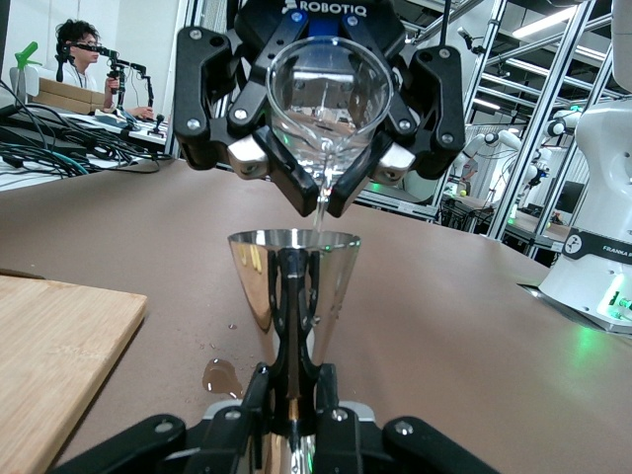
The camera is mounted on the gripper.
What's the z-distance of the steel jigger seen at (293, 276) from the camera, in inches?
4.5 in
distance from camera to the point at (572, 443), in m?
0.319 m
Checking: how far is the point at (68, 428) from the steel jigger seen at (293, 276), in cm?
17.5 cm
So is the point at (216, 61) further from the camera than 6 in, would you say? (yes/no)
Yes
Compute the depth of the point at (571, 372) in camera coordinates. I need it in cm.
45.8 cm
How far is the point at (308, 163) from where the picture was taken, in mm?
188 mm
